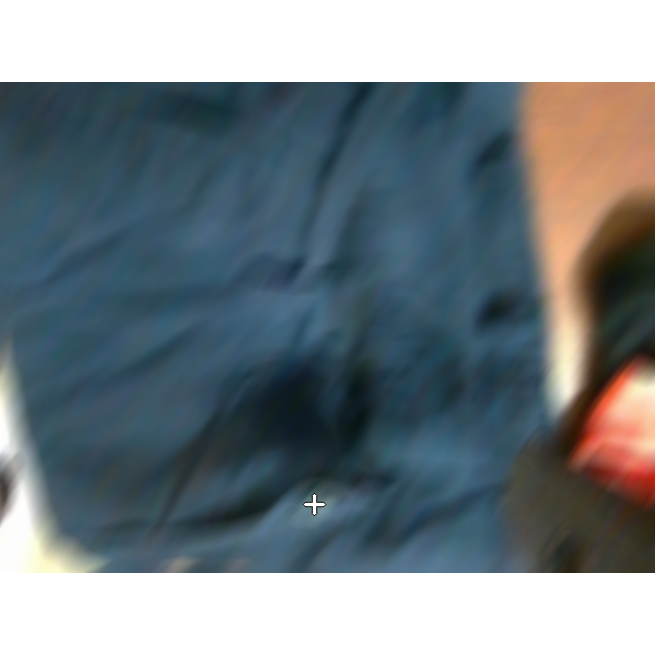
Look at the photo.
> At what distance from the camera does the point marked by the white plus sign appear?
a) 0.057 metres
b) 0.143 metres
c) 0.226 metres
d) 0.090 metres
c) 0.226 metres
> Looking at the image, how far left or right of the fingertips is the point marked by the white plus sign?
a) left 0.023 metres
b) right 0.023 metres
b) right 0.023 metres
